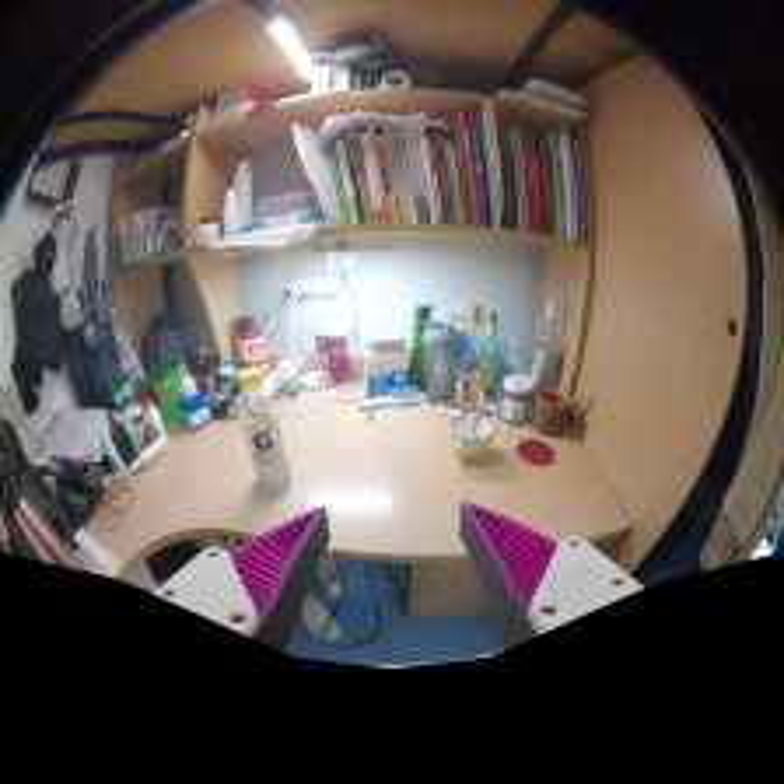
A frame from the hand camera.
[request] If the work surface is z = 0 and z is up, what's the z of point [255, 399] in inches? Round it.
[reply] about 8 in
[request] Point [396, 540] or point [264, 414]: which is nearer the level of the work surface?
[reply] point [396, 540]
